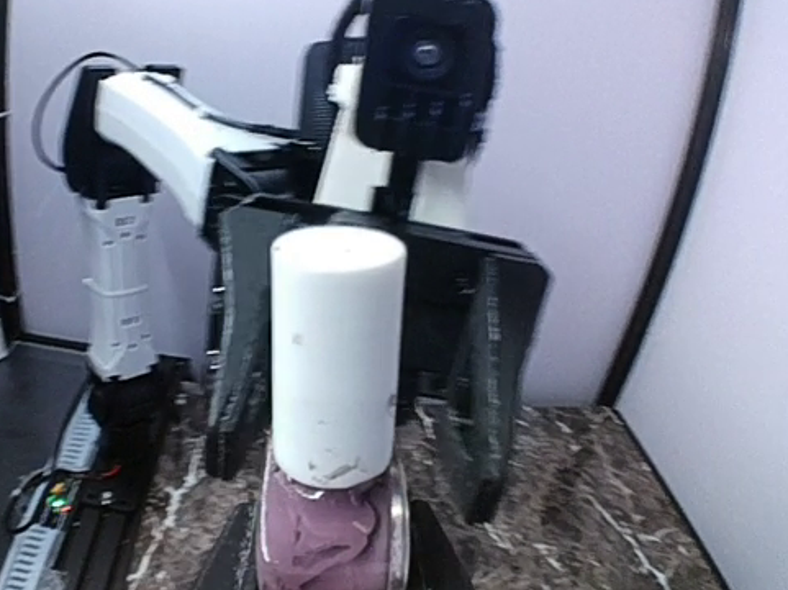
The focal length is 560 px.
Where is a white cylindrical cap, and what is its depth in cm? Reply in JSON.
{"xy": [338, 276], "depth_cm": 5.8}
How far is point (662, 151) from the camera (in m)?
0.75
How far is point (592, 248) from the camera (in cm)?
80.7
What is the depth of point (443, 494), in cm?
64.9
